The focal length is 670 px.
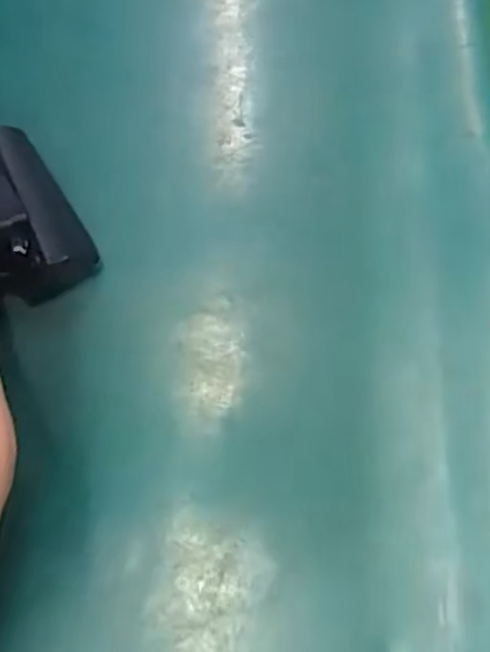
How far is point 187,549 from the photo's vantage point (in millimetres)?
291

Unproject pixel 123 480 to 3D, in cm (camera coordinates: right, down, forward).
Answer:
(-5.0, 6.0, 29.4)

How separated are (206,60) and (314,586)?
24.0 centimetres

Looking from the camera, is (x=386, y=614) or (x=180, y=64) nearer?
(x=386, y=614)

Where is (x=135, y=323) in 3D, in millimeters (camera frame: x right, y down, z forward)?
(-47, -4, 297)

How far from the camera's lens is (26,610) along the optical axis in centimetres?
28.6

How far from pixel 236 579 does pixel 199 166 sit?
17.6 centimetres

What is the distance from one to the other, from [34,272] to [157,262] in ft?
0.172

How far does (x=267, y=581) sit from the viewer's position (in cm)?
28.9

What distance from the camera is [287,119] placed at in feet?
1.016

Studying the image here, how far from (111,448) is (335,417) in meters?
0.095

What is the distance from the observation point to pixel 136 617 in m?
0.285

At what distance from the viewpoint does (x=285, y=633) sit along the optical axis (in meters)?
0.285

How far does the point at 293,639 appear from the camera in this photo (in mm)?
285

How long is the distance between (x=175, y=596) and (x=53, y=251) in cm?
14.4

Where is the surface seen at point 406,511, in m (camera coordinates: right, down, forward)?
(0.066, 0.072, 0.290)

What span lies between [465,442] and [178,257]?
14.5 cm

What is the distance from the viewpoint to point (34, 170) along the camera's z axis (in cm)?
28.3

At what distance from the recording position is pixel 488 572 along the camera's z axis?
28.0 cm
